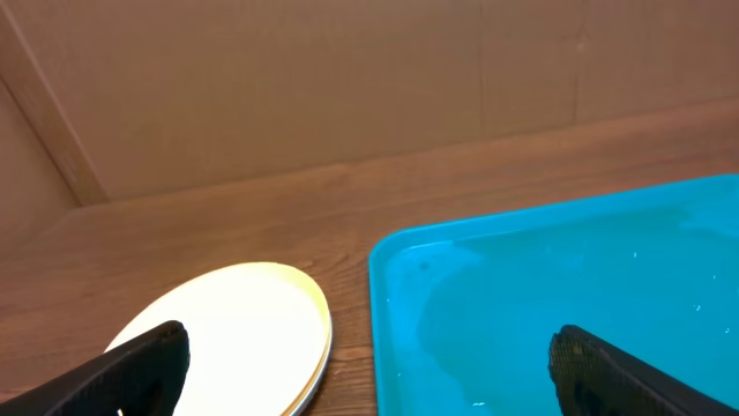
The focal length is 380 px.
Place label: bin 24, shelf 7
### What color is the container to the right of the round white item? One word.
Blue

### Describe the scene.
A brown wood-look surface holds a round white item on the left and a blue tray or bin on the right. A plain tan wall or panel stands behind them. Two dark gripper fingers reach in from the bottom of the view.

### nearer the camera? the point at pixel (345, 80) or the spot at pixel (387, 335)
Reply in plain English.
The spot at pixel (387, 335) sits closer.

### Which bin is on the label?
Bin 24

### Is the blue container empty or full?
It looks empty in the part that can be seen.

